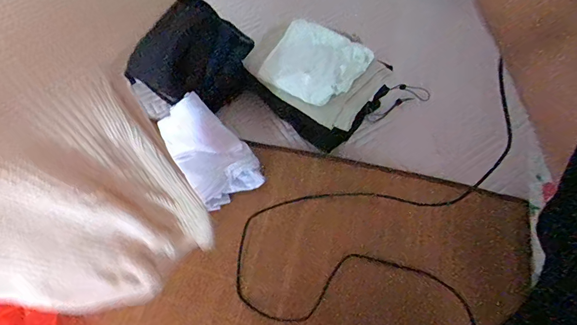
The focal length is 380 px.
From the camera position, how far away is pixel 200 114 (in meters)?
0.74

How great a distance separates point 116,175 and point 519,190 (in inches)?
28.59

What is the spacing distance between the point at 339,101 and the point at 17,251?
1.820 feet

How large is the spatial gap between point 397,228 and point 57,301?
20.86 inches

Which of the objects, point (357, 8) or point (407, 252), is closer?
point (407, 252)

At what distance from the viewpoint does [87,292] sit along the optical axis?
0.43 meters

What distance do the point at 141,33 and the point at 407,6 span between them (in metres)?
0.78

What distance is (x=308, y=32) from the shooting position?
791mm

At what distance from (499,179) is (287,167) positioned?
16.85 inches

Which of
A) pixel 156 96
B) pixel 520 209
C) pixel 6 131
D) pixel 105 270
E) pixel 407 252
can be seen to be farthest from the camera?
pixel 156 96

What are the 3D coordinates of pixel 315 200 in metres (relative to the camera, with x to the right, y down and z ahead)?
(0.052, 0.074, 0.734)

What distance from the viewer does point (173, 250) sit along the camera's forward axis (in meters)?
0.54

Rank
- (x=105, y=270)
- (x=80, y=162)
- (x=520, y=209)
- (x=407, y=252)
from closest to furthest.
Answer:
1. (x=80, y=162)
2. (x=105, y=270)
3. (x=520, y=209)
4. (x=407, y=252)

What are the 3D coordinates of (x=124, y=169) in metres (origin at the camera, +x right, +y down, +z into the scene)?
(-0.165, 0.007, 0.378)

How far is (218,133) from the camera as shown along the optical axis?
760 mm

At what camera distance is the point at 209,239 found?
561 mm

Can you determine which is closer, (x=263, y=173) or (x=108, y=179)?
(x=108, y=179)

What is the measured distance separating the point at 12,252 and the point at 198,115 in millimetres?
460

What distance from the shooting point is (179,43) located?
0.77 m

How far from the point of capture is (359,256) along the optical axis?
69.1 centimetres

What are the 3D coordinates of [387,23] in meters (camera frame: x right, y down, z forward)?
(0.277, -0.386, 1.048)

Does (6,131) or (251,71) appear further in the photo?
(251,71)

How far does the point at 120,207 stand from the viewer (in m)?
0.40
